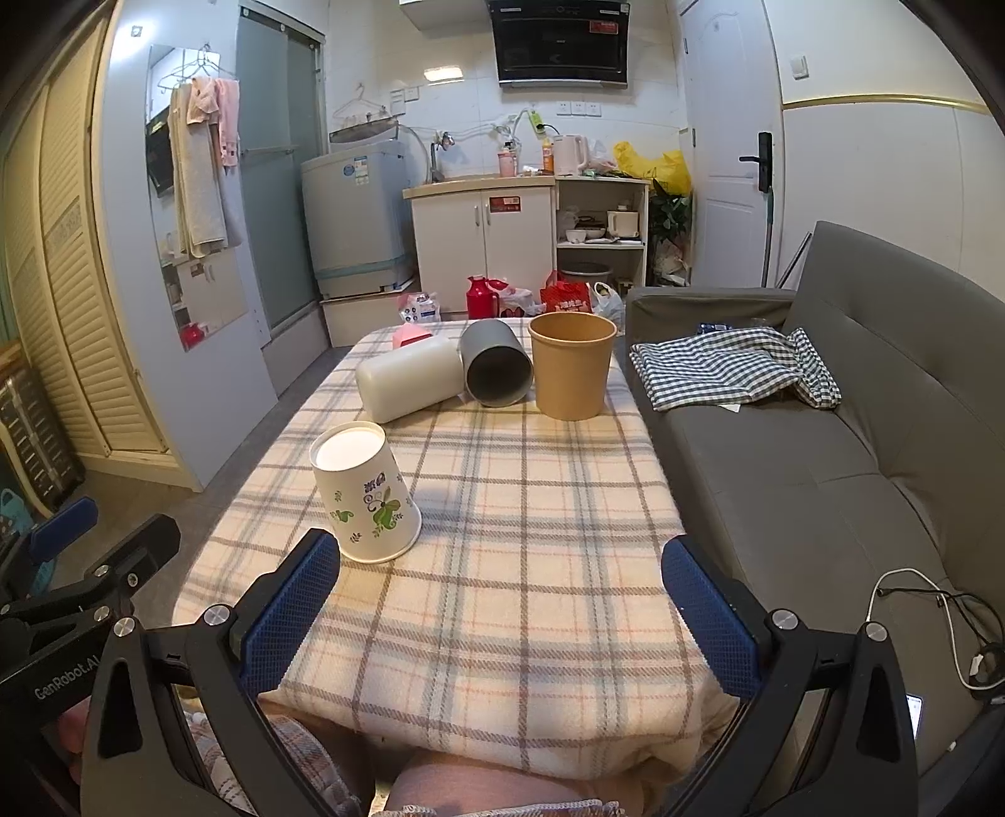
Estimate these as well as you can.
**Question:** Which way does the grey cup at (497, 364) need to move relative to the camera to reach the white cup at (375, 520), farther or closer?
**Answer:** closer

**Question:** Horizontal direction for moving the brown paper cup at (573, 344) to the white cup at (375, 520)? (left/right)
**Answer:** left

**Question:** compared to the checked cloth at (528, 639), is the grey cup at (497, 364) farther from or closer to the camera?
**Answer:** farther

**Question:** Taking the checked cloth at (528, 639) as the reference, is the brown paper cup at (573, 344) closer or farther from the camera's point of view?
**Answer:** farther

